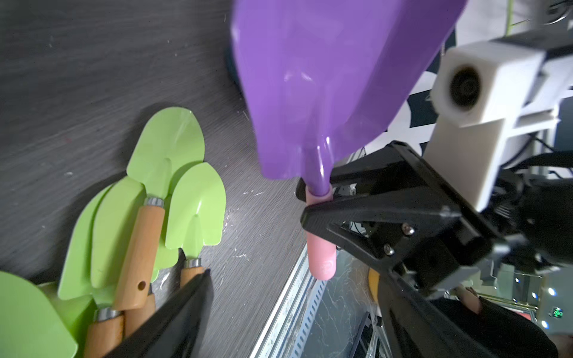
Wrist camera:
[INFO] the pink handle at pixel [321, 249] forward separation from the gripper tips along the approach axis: 4 centimetres
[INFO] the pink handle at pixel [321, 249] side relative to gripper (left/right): right
